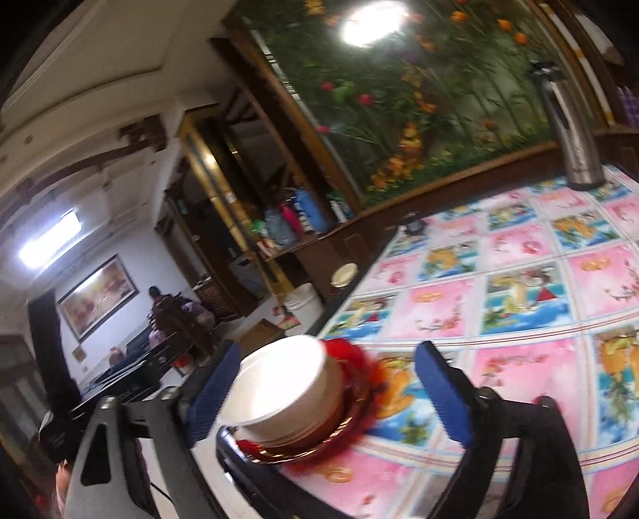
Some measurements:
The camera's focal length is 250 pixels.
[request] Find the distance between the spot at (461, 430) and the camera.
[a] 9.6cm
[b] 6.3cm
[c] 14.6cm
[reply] [b] 6.3cm
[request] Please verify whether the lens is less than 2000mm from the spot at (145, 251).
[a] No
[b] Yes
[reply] [a] No
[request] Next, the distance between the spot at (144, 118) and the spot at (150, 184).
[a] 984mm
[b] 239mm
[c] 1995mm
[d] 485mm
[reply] [c] 1995mm
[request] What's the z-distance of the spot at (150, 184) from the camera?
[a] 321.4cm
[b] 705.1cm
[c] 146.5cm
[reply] [a] 321.4cm
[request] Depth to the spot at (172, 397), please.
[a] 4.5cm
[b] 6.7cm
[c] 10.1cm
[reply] [b] 6.7cm
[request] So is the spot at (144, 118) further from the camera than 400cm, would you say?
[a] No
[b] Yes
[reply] [a] No
